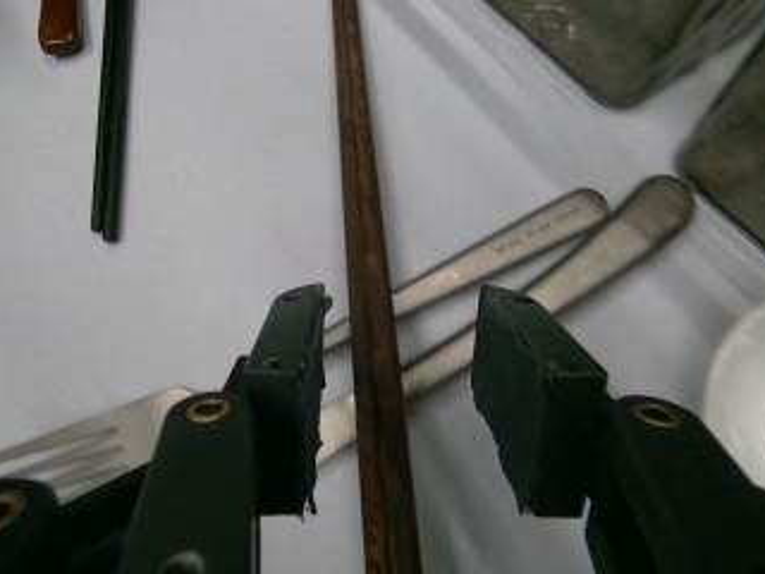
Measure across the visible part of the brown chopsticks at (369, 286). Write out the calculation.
Actual size ~ 1.3 cm
Opposite edges: (346, 289), (391, 285)
Size in pixels = sqrt((391 - 346)**2 + (289 - 285)**2) = 45 px
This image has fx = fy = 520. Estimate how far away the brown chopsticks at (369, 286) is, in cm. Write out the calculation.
Distance = focal length * actual size / size in pixels = 520 * 1.3 / 45 = 15.0 cm
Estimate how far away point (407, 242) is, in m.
0.160
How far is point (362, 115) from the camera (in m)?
0.175
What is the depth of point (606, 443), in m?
0.067
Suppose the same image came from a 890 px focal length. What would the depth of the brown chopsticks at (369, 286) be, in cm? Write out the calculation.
Distance = focal length * actual size / size in pixels = 890 * 1.3 / 45 = 25.7 cm
